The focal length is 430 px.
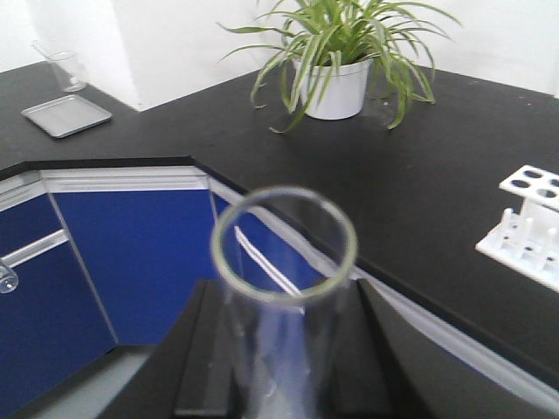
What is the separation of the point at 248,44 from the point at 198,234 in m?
0.57

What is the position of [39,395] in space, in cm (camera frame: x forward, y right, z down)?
(121.1, -66.9, 56.2)

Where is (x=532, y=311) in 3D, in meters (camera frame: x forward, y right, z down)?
(0.518, 0.298, 0.139)

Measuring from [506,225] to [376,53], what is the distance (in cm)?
44.9

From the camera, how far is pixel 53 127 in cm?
103.6

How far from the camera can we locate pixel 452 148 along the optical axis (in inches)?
33.32

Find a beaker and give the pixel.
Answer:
(69, 69)

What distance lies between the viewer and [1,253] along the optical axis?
3.218ft

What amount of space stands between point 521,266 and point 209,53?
906 millimetres

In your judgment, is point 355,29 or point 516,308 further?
point 355,29

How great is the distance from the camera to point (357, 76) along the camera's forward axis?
0.93m

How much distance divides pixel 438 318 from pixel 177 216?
0.65m

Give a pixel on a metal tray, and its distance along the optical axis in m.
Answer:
[65, 114], 1.090 m

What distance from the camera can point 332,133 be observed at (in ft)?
3.05

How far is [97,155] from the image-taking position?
918 millimetres

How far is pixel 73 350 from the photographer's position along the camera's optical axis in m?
1.22

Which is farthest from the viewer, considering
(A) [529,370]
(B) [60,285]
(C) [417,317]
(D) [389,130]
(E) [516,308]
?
(B) [60,285]

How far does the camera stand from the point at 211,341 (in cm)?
9.2

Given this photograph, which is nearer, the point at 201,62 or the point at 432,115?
the point at 432,115
